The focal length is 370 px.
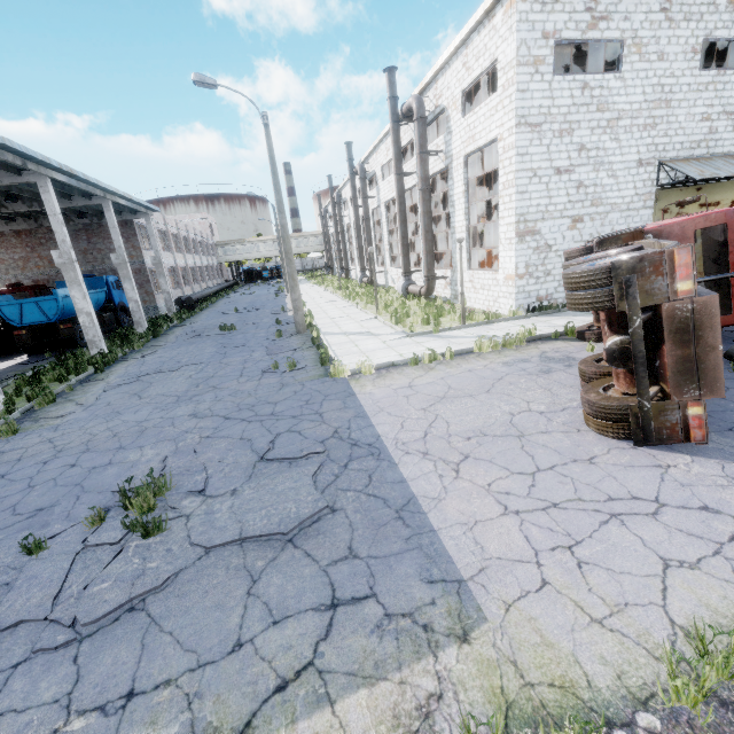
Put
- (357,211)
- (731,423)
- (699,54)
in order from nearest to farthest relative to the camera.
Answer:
1. (731,423)
2. (699,54)
3. (357,211)

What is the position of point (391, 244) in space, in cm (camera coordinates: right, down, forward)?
(210, -1038, 3120)

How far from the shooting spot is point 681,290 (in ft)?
15.6

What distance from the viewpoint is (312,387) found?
9.76 meters

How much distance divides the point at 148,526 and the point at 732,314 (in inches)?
513

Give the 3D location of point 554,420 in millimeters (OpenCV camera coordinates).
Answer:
(3349, 952, 6555)

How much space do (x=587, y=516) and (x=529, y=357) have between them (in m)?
6.37

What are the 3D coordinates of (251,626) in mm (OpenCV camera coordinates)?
(-1088, 2452, 3465)

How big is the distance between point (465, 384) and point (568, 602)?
18.4 ft

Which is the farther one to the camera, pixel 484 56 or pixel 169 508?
pixel 484 56

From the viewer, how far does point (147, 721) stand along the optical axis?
9.25 ft

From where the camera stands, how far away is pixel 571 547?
3904 mm

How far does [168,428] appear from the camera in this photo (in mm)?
8219

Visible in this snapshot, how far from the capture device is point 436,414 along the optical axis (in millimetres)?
7324

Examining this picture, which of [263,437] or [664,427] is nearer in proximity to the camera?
[664,427]

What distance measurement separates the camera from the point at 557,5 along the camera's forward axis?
12422mm

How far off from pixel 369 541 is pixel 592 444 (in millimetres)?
3830

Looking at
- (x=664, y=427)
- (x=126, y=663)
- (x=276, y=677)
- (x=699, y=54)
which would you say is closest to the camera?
(x=276, y=677)

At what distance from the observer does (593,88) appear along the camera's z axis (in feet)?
44.1

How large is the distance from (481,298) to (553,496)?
14101 mm

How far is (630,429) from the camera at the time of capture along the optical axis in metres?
5.55

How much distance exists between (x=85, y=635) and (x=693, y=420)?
7.70 m

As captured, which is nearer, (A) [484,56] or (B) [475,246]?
(A) [484,56]
